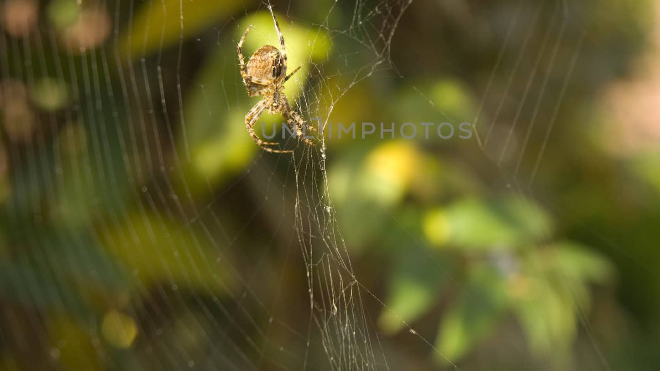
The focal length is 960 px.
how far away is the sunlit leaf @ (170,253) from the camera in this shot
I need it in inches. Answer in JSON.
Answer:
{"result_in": 16.1}
